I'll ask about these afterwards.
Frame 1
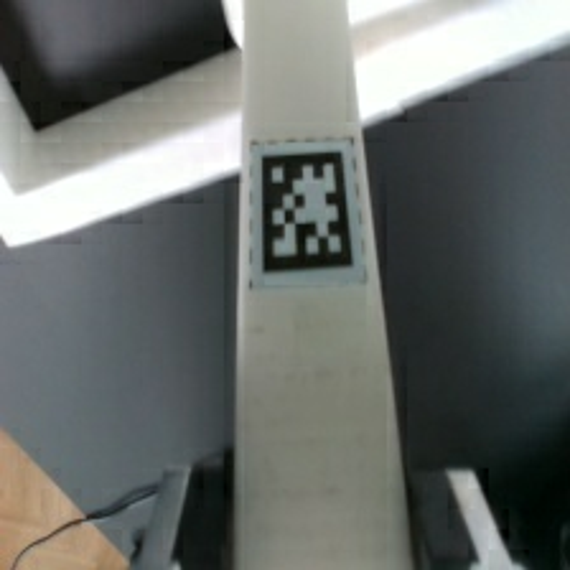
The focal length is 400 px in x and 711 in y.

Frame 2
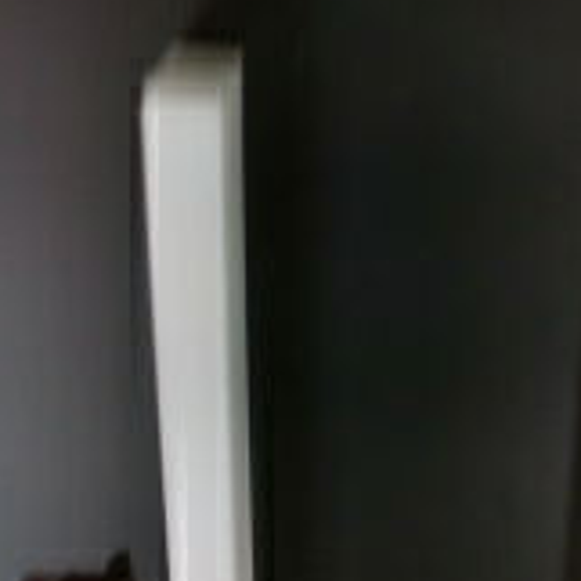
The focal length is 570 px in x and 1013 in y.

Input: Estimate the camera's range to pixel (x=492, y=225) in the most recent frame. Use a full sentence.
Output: The distance between the lens and pixel (x=492, y=225) in the most recent frame is 0.179m.
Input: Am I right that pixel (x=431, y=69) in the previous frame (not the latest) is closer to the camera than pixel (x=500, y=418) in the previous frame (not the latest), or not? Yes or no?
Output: yes
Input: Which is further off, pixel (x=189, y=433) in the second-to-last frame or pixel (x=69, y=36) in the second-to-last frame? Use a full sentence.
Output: Measured from the camera, the farther of pixel (x=189, y=433) in the second-to-last frame and pixel (x=69, y=36) in the second-to-last frame is pixel (x=189, y=433) in the second-to-last frame.
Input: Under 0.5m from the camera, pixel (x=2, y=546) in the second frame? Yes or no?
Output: yes
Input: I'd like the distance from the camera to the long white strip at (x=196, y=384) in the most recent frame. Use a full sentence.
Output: The estimated depth of the long white strip at (x=196, y=384) in the most recent frame from the camera is 0.166m.
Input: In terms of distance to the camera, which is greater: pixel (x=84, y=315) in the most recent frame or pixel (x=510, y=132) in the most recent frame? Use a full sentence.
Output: Comparing pixel (x=84, y=315) in the most recent frame with pixel (x=510, y=132) in the most recent frame, the object at greater depth is pixel (x=84, y=315) in the most recent frame.
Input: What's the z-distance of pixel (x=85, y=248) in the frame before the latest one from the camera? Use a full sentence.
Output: Measured from the camera, pixel (x=85, y=248) in the frame before the latest one is 0.278m away.
